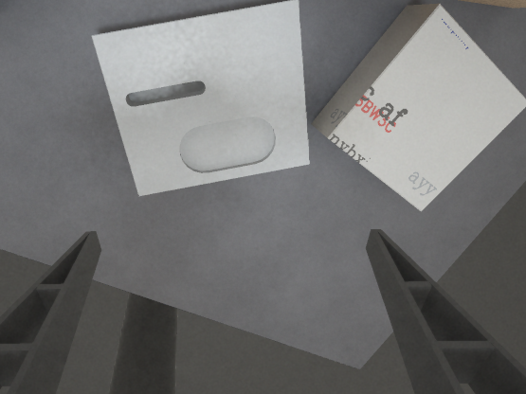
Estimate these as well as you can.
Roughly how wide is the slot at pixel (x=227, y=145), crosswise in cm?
3 centimeters
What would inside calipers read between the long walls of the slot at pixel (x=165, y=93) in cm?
1 centimeter
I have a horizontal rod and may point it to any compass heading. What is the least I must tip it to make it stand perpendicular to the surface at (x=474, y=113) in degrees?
90°
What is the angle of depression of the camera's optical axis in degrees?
63°
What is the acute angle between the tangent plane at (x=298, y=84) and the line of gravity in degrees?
90°
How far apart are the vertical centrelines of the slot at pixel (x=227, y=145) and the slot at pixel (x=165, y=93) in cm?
5 centimeters
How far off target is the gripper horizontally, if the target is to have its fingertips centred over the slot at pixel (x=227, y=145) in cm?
2 centimeters
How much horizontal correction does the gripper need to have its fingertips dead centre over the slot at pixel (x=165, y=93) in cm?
4 centimeters
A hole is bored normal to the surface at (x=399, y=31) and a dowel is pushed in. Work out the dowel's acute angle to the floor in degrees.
0°
